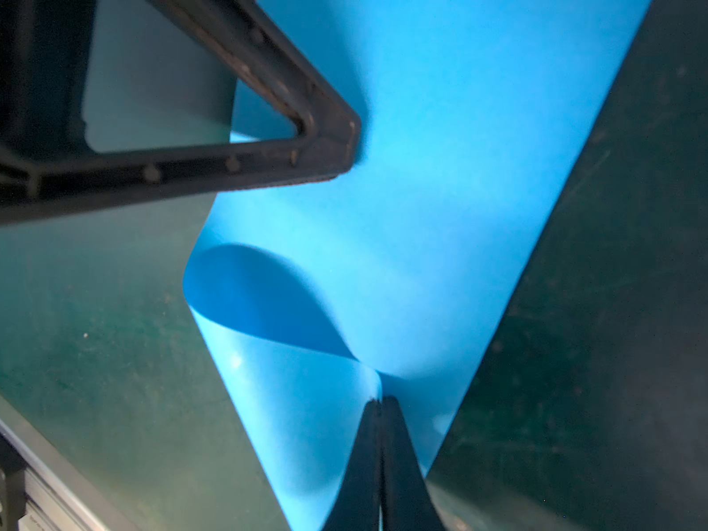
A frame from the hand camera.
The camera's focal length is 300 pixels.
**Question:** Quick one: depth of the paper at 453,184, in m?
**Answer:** Looks like 0.076 m.

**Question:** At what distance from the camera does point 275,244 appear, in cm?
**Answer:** Around 10.1 cm.

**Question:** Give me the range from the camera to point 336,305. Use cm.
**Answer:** I'd say 9.7 cm.

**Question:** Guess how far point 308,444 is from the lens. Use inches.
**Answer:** I'd say 4.3 in.

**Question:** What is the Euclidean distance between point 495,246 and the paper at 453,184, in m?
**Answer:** roughly 0.019 m

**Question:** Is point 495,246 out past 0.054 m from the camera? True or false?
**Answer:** True

